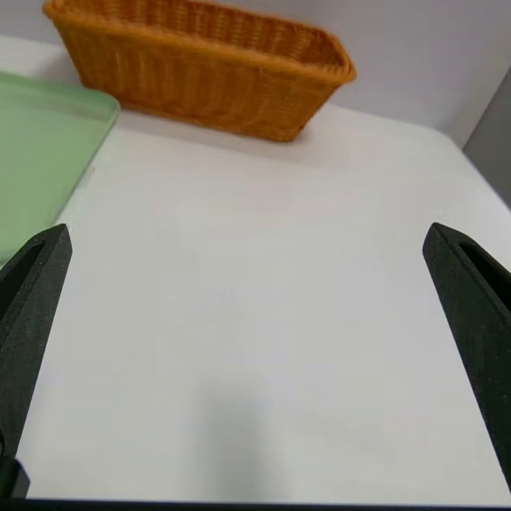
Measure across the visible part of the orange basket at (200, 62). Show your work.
Physical span ≈ 25.1 cm
Edges: (59, 31), (332, 92)
Span in pixels = √((332 − 59)² + (92 − 31)²) = 280 px
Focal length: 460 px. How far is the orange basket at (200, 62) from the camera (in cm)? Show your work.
Distance = focal length × physical span / span in pixels = 460 × 25.1 / 280 = 41.2 cm
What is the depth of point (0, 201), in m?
0.310
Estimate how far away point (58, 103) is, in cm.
44.5
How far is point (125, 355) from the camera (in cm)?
23.4
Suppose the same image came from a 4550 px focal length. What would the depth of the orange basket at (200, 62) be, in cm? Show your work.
Distance = focal length × physical span / span in pixels = 4550 × 25.1 / 280 = 407.9 cm
